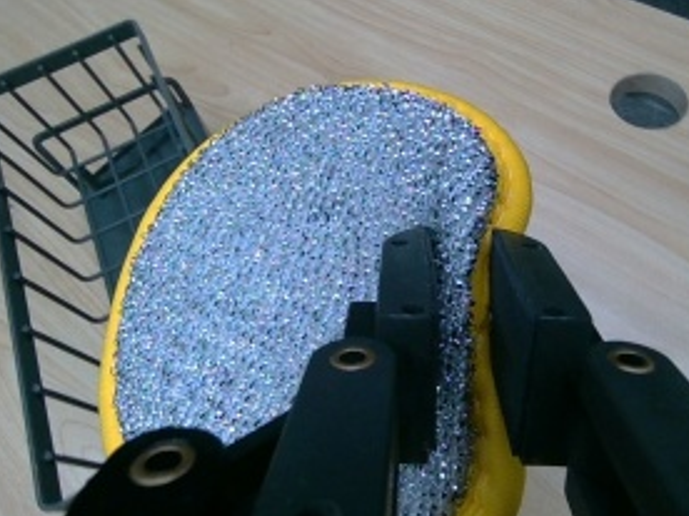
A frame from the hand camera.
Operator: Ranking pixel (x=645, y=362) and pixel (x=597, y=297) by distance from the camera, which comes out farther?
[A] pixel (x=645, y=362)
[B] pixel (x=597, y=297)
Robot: B
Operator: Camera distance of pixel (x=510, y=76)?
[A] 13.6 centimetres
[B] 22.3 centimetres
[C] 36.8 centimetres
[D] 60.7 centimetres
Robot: C
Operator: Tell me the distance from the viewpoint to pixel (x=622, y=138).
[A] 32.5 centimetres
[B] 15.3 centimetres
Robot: A
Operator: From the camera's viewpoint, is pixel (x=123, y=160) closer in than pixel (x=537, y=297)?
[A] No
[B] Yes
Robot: A
